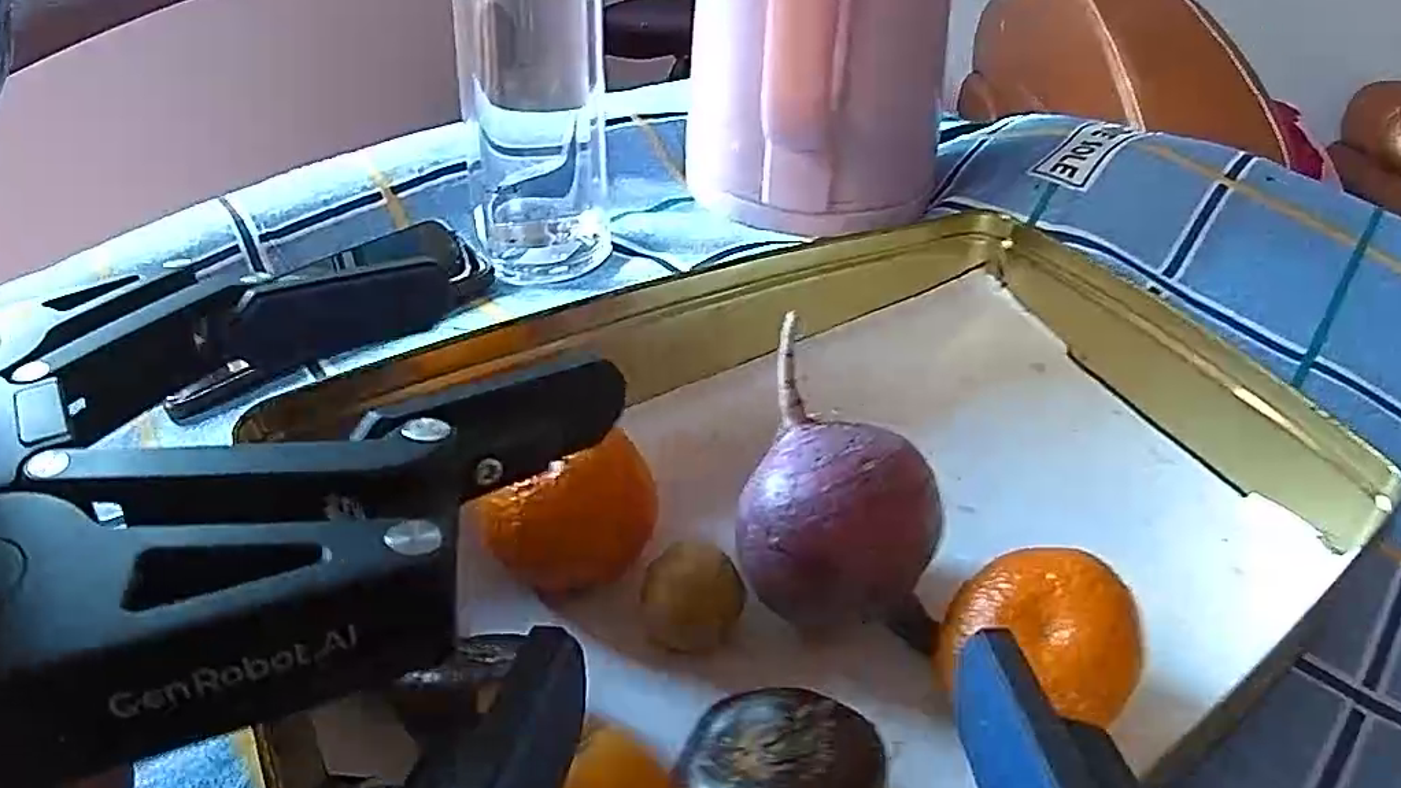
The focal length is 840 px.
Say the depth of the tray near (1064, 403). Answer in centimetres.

29.0 centimetres

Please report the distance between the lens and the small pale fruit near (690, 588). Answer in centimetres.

19.5 centimetres

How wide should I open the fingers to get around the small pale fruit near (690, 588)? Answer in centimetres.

2.5 centimetres

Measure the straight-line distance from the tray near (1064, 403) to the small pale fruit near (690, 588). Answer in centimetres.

16.4 centimetres

